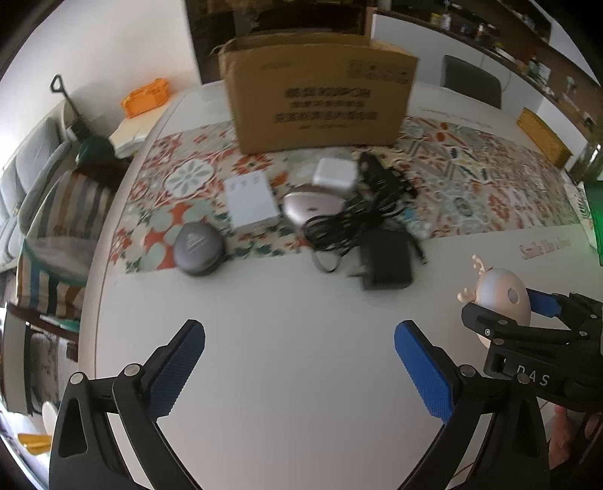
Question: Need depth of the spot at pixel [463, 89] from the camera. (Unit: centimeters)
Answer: 52 centimeters

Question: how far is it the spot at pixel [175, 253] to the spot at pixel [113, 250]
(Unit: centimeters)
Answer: 12 centimeters

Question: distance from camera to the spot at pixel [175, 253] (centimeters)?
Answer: 20 centimeters

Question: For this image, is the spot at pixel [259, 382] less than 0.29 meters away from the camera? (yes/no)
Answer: yes

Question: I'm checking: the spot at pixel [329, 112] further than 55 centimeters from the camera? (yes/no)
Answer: no

